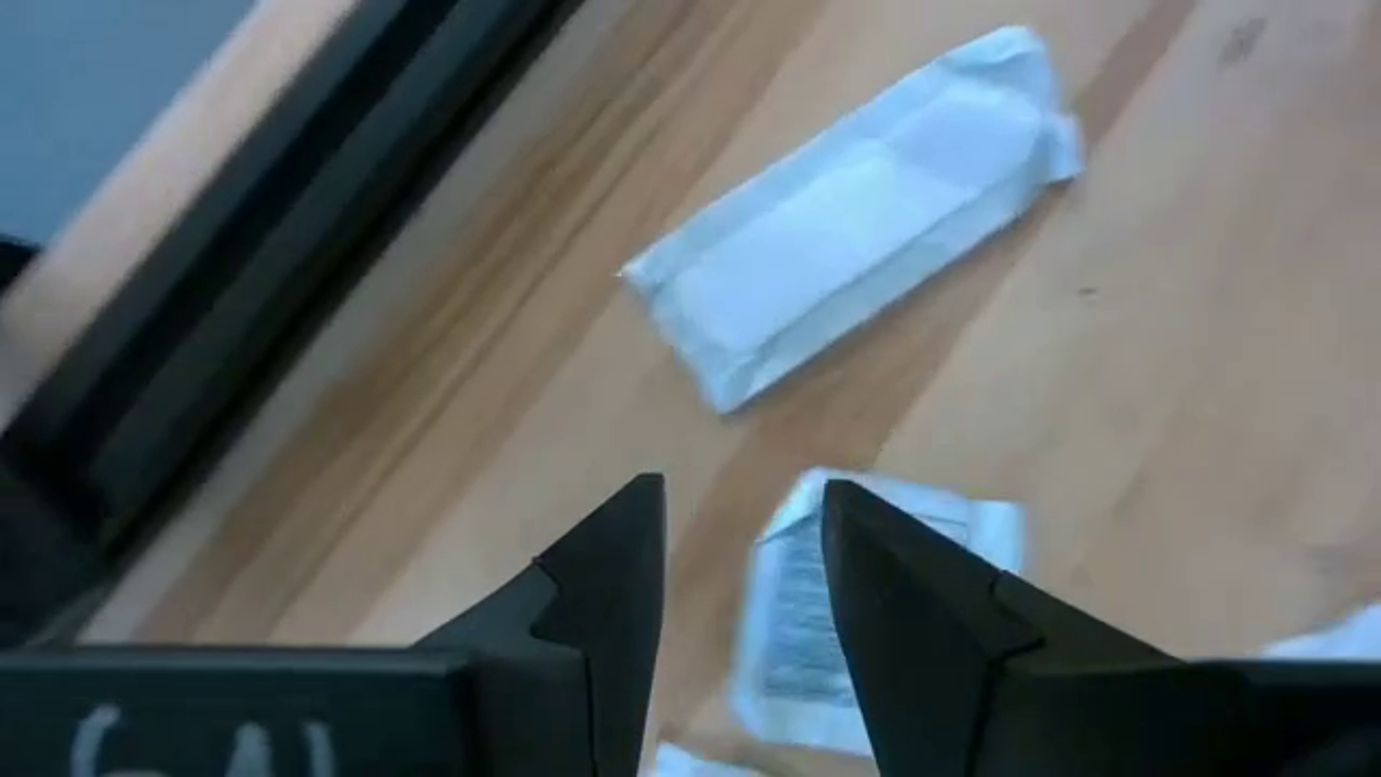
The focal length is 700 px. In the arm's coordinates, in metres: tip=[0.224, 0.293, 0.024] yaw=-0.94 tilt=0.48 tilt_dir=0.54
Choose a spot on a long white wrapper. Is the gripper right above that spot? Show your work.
Long white wrapper: at (864, 216)
Going straight down, the gripper lands at: (747, 513)
Gap right in the picture: about 0.022 m
Gap up in the picture: about 0.053 m
Picture right, in the arm's axes = (cos(yaw), sin(yaw)) = (cos(-0.94), sin(-0.94)) = (0.590, -0.808)
Picture up, in the arm's axes = (-sin(yaw), cos(yaw)) = (0.808, 0.590)
Move = gap right * picture right + gap up * picture up = 0.022 * (0.590, -0.808) + 0.053 * (0.808, 0.590) = (0.056, 0.013) m
New position = tip + move = (0.224, 0.293) + (0.056, 0.013) = (0.280, 0.306) m
Distance to move = sqrt(0.056^2 + 0.013^2) = 0.057 m
Lined up (within 0.02 m)? 0.057 >= 0.02, so no
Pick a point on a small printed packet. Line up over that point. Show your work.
Small printed packet: at (799, 629)
Going straight down, the gripper lands at: (747, 513)
Gap right in the picture: about 0.010 m
Gap up in the picture: about -0.021 m
Picture right, in the arm's axes = (cos(yaw), sin(yaw)) = (cos(-0.94), sin(-0.94)) = (0.590, -0.808)
Picture up, in the arm's axes = (-sin(yaw), cos(yaw)) = (0.808, 0.590)
Move = gap right * picture right + gap up * picture up = 0.010 * (0.590, -0.808) + (-0.021) * (0.808, 0.590) = (-0.011, -0.020) m
New position = tip + move = (0.224, 0.293) + (-0.011, -0.020) = (0.213, 0.273) m
Distance to move = sqrt((-0.011)^2 + (-0.020)^2) = 0.023 m
Lined up before the move (within 0.02 m)? 0.023 >= 0.02, so no
